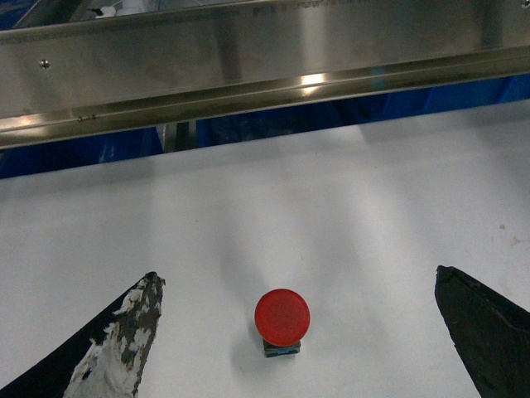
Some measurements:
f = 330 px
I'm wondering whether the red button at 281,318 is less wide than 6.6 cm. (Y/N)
Y.
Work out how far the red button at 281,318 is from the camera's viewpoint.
About 22.6 cm.
